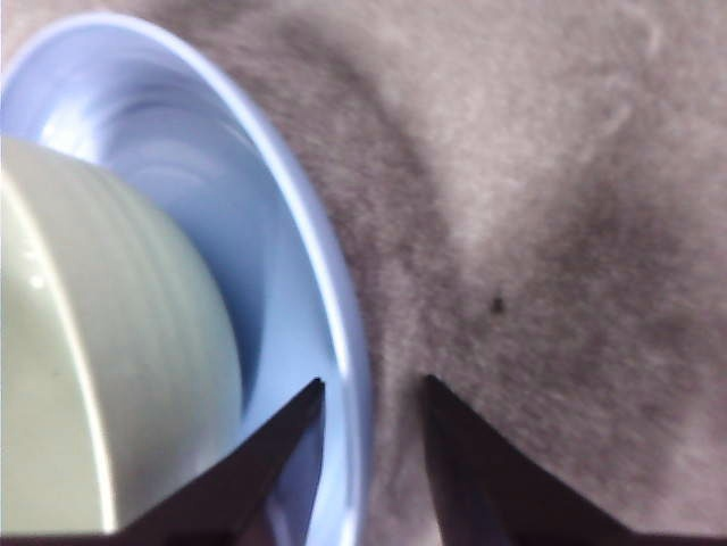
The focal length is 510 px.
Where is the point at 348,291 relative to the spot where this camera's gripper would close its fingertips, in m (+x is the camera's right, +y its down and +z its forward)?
(-0.007, -0.025, 0.005)

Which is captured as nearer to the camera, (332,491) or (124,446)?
(124,446)

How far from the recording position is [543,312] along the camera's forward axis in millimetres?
105

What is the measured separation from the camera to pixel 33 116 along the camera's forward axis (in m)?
0.18

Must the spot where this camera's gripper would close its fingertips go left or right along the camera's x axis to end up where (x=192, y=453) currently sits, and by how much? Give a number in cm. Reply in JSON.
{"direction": "left", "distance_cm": 4.2}

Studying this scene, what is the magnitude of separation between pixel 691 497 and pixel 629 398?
0.02 metres

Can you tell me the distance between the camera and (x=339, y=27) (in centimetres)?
12.3

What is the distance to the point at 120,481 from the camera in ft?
0.33

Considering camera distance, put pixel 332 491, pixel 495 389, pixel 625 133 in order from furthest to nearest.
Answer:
1. pixel 332 491
2. pixel 495 389
3. pixel 625 133

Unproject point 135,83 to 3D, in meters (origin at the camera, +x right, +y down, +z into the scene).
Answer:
(-0.075, -0.059, 0.163)

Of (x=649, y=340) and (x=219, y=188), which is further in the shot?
(x=219, y=188)

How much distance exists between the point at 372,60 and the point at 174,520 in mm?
100

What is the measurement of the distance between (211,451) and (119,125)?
117mm

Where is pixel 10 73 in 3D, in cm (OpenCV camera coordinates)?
(-12.3, -6.7, 17.4)

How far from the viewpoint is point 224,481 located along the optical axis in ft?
0.26

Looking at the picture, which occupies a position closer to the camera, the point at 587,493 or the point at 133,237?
the point at 587,493

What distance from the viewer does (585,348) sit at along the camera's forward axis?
0.10 m

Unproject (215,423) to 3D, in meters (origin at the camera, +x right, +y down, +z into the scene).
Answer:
(-0.039, 0.038, 0.127)

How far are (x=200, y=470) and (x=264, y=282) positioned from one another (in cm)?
5.6

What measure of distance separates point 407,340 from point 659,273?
0.06 meters

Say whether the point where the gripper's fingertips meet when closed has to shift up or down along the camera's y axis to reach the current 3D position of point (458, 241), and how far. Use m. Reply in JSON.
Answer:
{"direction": "up", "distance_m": 0.036}

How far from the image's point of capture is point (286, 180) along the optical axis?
0.13 metres

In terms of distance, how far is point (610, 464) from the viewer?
0.332 ft

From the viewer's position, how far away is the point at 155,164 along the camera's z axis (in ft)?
0.57

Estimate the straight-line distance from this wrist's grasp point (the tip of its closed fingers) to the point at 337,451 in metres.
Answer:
0.03

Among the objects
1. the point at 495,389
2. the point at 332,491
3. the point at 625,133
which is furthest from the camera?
the point at 332,491

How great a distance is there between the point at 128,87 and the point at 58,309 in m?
0.09
